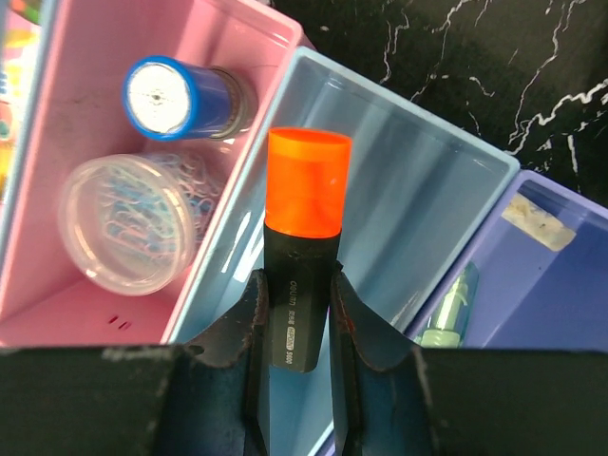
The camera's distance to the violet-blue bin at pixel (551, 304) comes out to 170 mm.
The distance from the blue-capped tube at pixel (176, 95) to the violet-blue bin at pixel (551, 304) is 181 mm.
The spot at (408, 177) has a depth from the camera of 179 mm.
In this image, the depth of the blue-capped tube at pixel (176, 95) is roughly 120 mm.
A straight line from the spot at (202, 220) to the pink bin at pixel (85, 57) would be 73 mm long.
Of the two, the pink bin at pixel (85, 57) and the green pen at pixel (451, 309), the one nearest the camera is the pink bin.
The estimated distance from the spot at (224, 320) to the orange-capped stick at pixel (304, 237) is 38 mm.
